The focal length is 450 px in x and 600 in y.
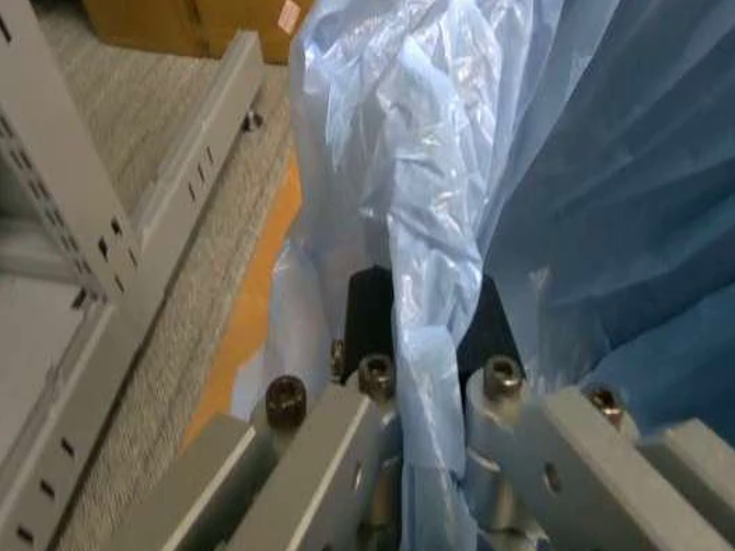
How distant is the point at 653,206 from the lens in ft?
0.69

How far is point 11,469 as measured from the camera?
1.315ft

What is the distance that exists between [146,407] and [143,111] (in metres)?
0.51

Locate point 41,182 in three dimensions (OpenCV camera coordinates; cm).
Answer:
(-30.1, -6.5, 42.5)

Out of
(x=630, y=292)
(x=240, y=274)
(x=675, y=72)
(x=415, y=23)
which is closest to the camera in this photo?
(x=415, y=23)

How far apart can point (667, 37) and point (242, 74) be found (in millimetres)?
710

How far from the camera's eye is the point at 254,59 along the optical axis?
80.1cm

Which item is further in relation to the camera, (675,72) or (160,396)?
(160,396)

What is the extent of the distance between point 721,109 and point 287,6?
2.604 ft

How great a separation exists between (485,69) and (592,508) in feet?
0.27

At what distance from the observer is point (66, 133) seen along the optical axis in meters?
0.44

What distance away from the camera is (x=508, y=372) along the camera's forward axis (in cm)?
9.5

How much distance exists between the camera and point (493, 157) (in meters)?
0.12

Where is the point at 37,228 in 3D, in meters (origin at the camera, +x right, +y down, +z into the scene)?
(-0.359, -0.039, 0.501)

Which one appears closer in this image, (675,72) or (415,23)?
(415,23)

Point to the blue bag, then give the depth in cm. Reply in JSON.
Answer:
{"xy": [422, 273], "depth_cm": 10.3}

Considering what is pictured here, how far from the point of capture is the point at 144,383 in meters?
0.55

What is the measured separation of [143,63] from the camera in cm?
96.1
